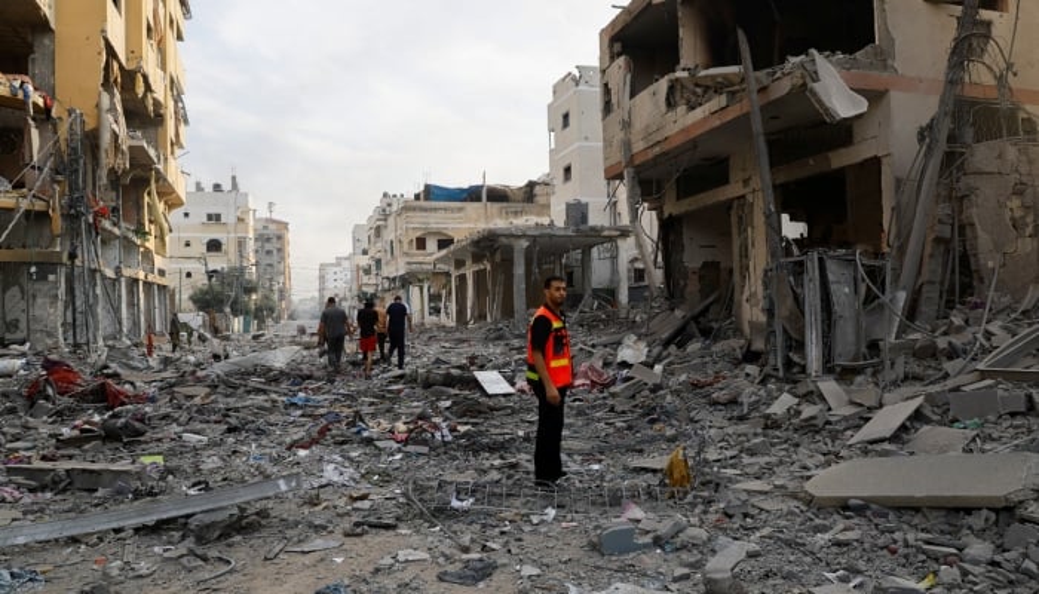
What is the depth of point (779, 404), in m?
7.77
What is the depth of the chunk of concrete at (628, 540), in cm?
388.9
